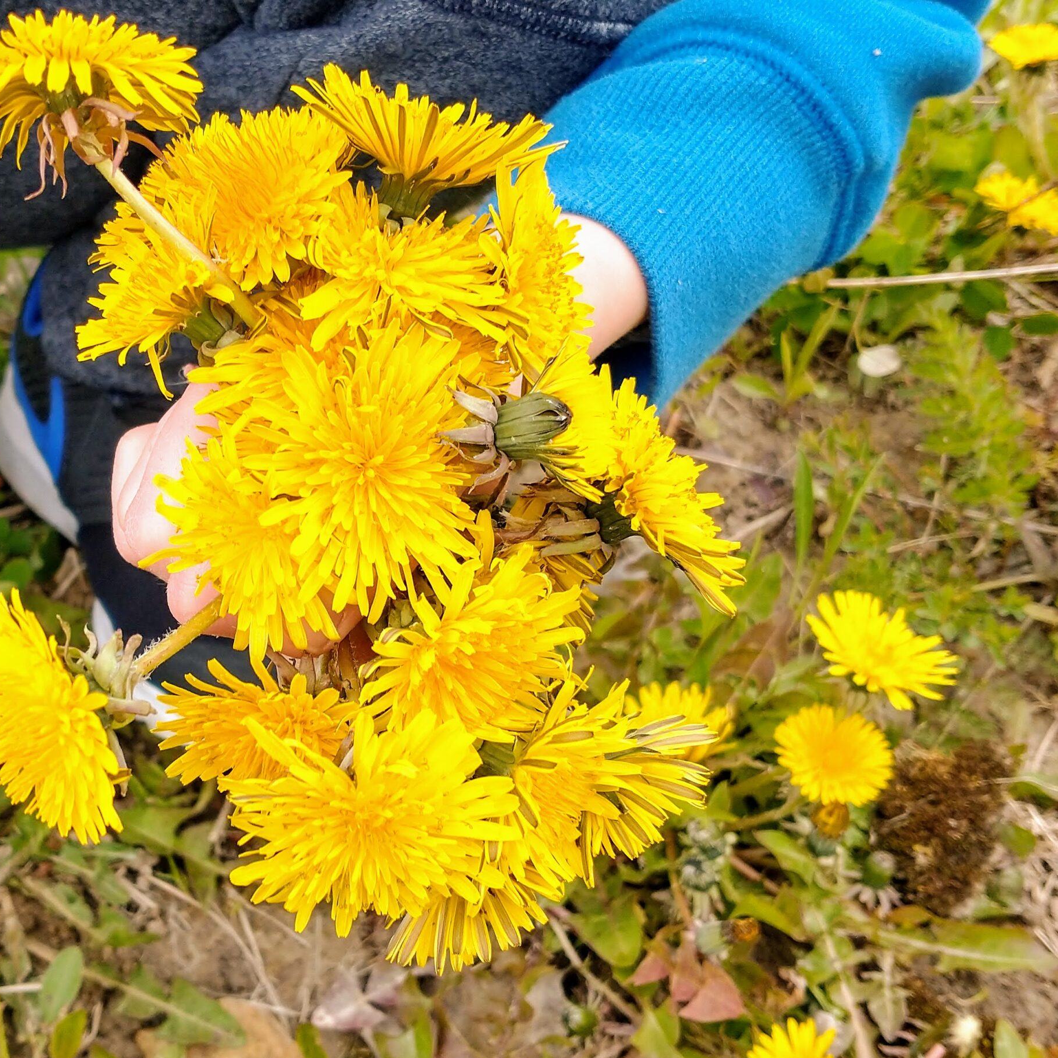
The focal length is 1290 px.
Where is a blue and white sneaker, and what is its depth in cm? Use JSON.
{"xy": [78, 490], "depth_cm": 35.1}
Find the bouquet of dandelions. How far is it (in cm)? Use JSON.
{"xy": [354, 496], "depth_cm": 16.8}
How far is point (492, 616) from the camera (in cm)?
17.2
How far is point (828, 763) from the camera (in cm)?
29.7
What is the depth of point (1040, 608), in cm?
37.8
